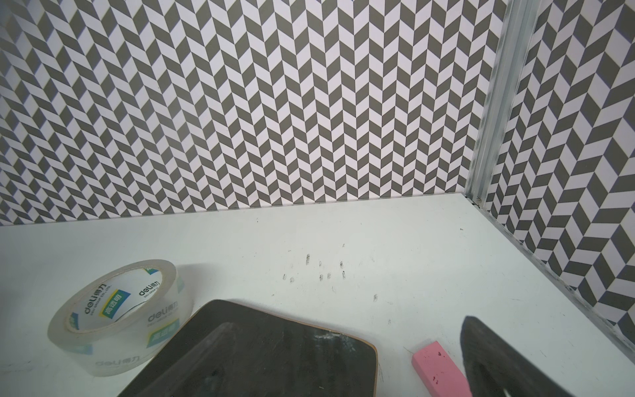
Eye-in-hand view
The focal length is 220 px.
31 centimetres — is the black flat tray at [274, 353] closer than that to the camera?
Yes
10 centimetres — is the small pink block at [436, 369] closer than that to the camera?
No
10 centimetres — is point [355, 342] closer than that to the camera?
No
20 centimetres — is point [549, 102] closer than that to the camera?
No
20 centimetres — is point [191, 226] closer than that to the camera?
No
55 centimetres — is point [520, 124] closer than that to the camera?
Yes
